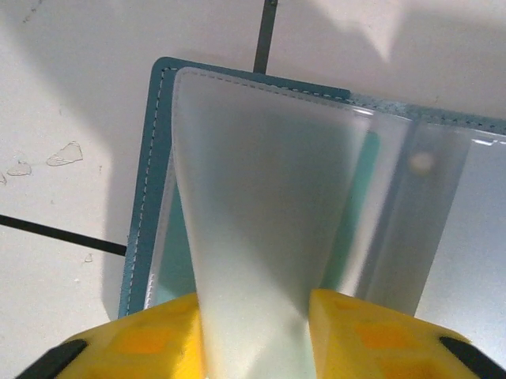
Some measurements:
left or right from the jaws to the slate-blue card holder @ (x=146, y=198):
left
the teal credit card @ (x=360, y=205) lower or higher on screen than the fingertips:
higher
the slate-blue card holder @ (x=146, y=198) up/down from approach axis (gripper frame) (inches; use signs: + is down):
-1
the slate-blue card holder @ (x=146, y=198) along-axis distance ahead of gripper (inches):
1
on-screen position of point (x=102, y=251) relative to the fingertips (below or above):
above
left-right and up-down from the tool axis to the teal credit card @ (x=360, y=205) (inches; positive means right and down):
(1, -1)
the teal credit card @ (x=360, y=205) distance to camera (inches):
4
